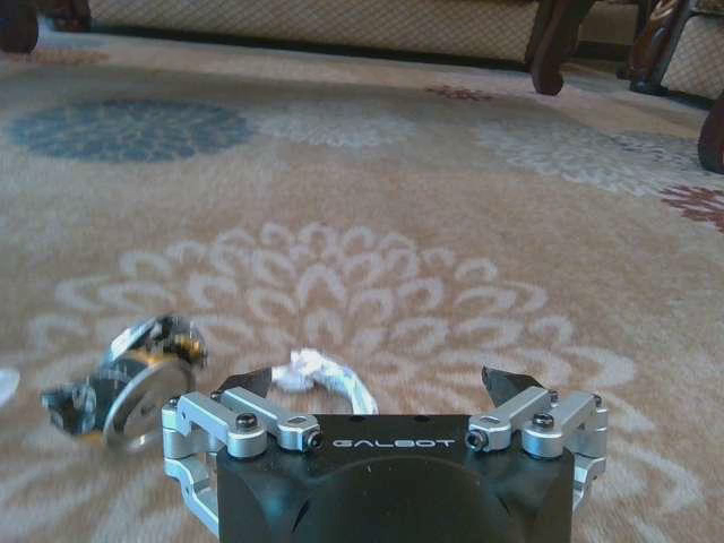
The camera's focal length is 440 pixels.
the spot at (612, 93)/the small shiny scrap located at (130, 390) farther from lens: spot at (612, 93)
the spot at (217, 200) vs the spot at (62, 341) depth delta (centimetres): 21
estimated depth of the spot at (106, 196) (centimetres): 50
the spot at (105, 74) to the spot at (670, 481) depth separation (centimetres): 78
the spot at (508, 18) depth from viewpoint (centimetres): 167
